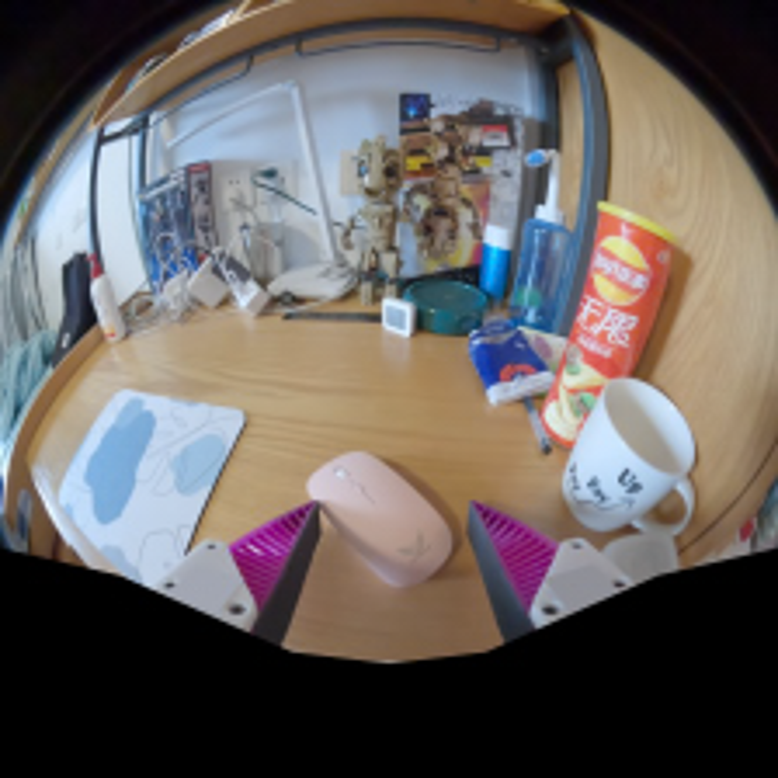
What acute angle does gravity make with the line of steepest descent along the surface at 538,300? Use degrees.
5
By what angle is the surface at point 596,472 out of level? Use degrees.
90
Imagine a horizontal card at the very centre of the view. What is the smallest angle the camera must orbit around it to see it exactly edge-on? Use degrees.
41
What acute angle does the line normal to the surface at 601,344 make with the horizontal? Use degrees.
1
